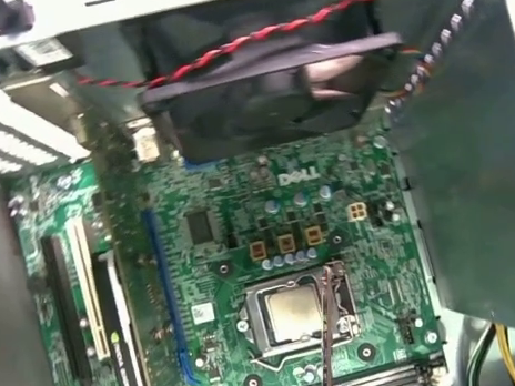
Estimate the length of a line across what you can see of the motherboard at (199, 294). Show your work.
Actual size ~ 24.5 cm
Edges: (39, 316), (421, 264)
Size in the image = sqrt((421 - 39)**2 + (316 - 264)**2) = 386 px
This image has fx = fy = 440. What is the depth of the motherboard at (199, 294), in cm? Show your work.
Depth = focal length * actual size / size in the image = 440 * 24.5 / 386 = 27.9 cm
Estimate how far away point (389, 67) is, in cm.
16.5
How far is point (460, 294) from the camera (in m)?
0.259
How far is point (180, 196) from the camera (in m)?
0.282
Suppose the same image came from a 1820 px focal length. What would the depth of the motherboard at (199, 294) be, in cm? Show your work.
Depth = focal length * actual size / size in the image = 1820 * 24.5 / 386 = 115.5 cm
